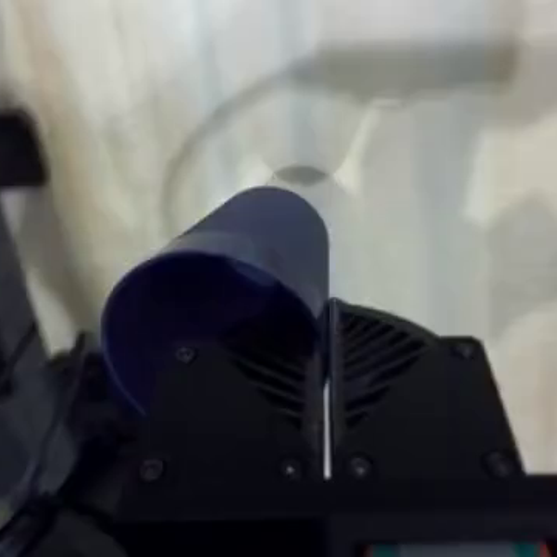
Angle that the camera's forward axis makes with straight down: 27 degrees
